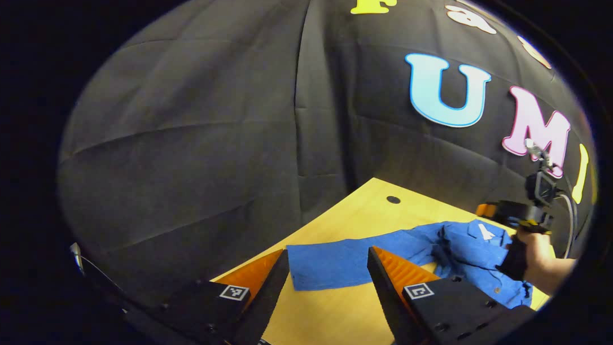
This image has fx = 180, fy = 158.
**Question:** depth check: the table at pixel <326, 324> vs the surface at <228, 235>, which is farther
**Answer:** The surface at <228, 235>, I'd say.

**Question:** How far is the surface at <323, 199> from where the picture was taken?
**Answer:** Roughly 0.906 metres.

**Question:** Can you tell how far the surface at <357, 266> is from the camera?
**Answer:** Close to 0.296 metres.

**Question:** How much greater is the camera distance to the surface at <217, 195> than to the surface at <430, 227>?
**Answer:** 0.224 metres behind.

**Question:** How far does the surface at <331, 187> lie from the point of view of this shot?
**Answer:** Approximately 0.896 metres.

**Question:** distance the table at pixel <326, 324> and the surface at <217, 195>
**Answer:** Close to 0.581 metres.

**Question:** what depth is the surface at <197, 276> at
**Answer:** Roughly 0.571 metres from the viewpoint.

